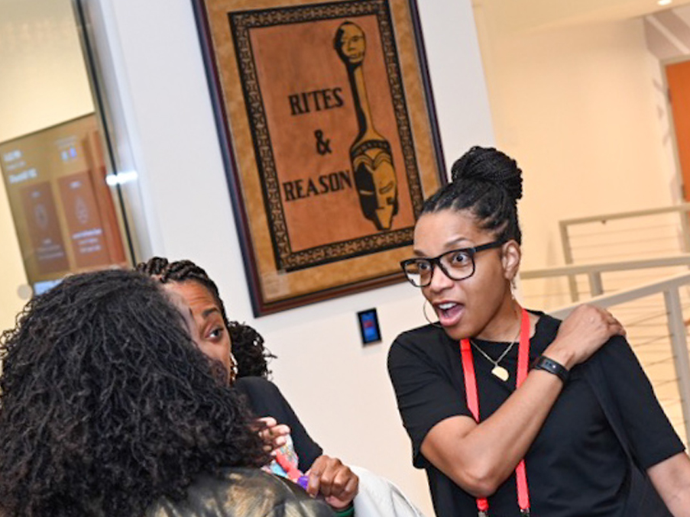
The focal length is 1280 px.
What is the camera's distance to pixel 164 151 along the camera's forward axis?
4.10 meters

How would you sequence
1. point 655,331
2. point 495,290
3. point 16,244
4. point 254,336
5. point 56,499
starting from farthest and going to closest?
point 655,331
point 16,244
point 254,336
point 495,290
point 56,499

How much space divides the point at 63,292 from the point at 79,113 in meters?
2.67

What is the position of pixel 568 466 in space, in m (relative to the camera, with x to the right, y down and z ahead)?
(0.36, 0.34, 2.06)

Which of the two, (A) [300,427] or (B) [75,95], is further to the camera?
(B) [75,95]

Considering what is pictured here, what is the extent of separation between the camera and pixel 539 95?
1154cm

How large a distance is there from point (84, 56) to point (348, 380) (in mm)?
1374

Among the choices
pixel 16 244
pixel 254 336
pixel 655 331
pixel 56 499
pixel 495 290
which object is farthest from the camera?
pixel 655 331

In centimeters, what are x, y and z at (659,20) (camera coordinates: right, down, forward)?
(307, -234, 1245)

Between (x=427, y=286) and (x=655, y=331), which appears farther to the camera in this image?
(x=655, y=331)

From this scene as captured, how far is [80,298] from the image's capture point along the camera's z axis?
1.56 meters

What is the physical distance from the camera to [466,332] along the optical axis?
2.13 meters

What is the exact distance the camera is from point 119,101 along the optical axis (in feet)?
13.4

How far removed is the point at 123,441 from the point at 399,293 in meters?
3.12

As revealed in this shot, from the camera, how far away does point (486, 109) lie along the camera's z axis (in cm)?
477

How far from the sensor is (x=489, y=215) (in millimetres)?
2151

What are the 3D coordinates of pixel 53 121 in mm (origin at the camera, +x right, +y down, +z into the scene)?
(-915, -432, 4143)

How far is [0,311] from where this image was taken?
4.03 metres

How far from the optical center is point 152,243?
13.5 ft

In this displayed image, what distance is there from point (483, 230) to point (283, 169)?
2.25 meters

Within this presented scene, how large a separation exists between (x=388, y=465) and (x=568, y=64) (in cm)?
798

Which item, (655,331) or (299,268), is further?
(655,331)

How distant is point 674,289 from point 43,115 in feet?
8.77
